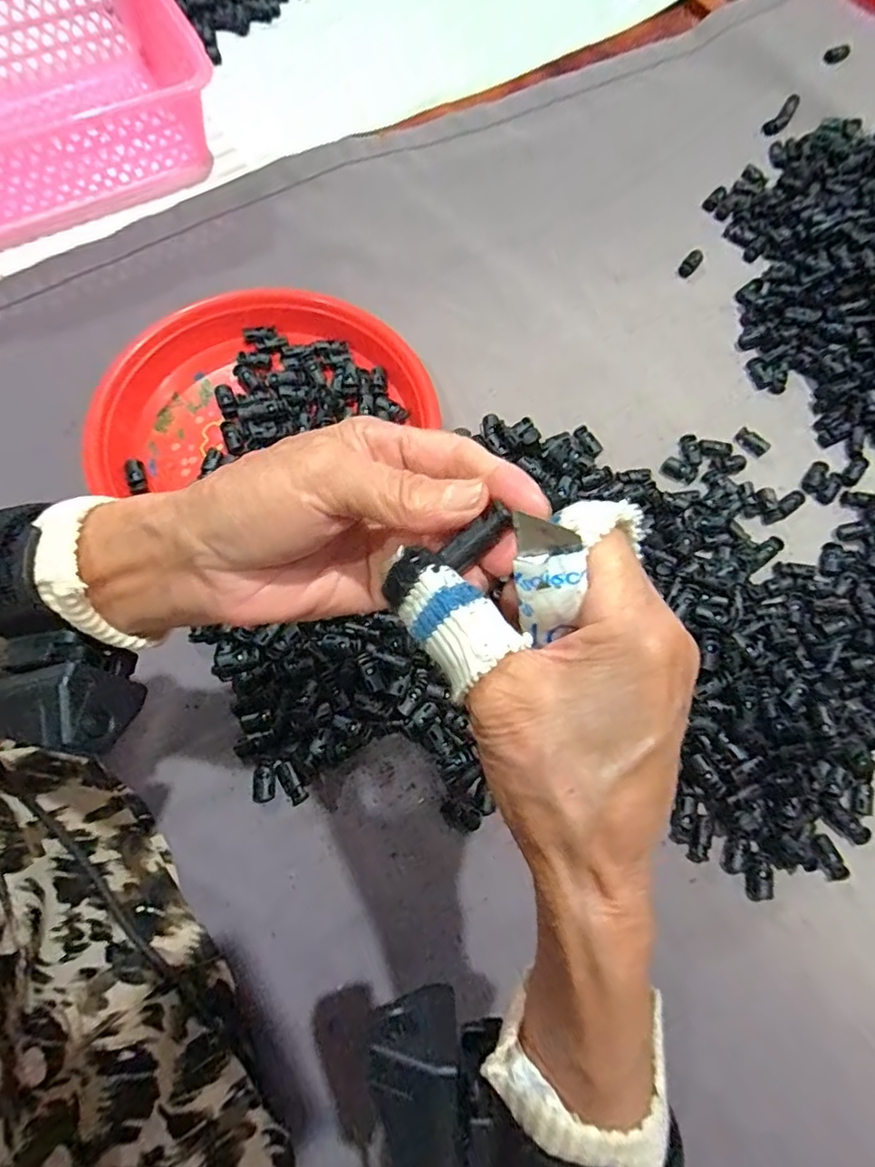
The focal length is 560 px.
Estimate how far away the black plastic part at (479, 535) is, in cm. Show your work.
Edge pixels: (446, 566), (511, 513)
Physical size ≈ 2.6 cm
Apparent size = √((511 − 446)² + (566 − 513)²) = 84 px
Depth = focal length × physical size ÷ apparent size = 560 × 2.6 ÷ 84 = 17.3 cm
